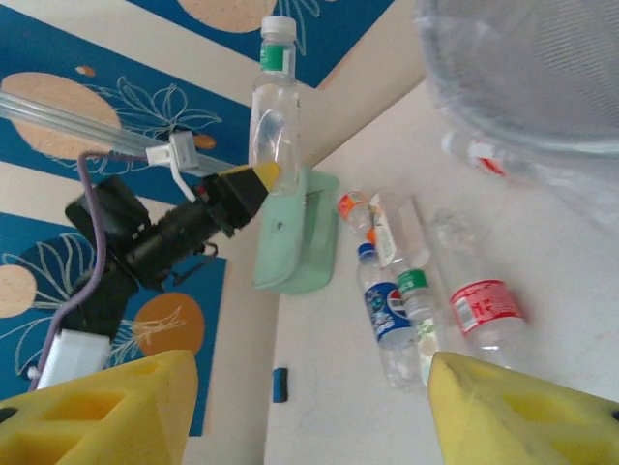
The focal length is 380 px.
How far apart are the spot at pixel column 151, row 369 and the spot at pixel column 444, row 433 in real space, point to point? No need to be exact.
Answer: 7 centimeters.
How far apart are the spot at pixel column 547, row 377 and the spot at pixel column 274, row 427 in real space, point to point? No need to be exact.
Answer: 62 centimeters.
How far apart are the spot at pixel column 480, row 130 and the spot at pixel column 21, row 154 in real space, point to point? No need to be exact.
Answer: 95 centimeters.
How much distance separates the camera from the spot at pixel column 444, row 433? No need to be exact.
Answer: 8 centimeters.
How far into the scene is the spot at pixel column 480, row 130, counting from the camera? No need to be exact.
Answer: 17 centimeters.
How far off is the spot at pixel column 547, row 377 from whoever took this picture? No need to be exact.
Answer: 37 centimeters.
Depth check: is the spot at pixel column 274, row 427 in front of the spot at pixel column 151, row 369 from the camera's point of view? Reply YES or NO.
Answer: NO.
Find the distance between the spot at pixel column 222, row 108 and the camera. No need to be exact.
Answer: 81 centimeters.
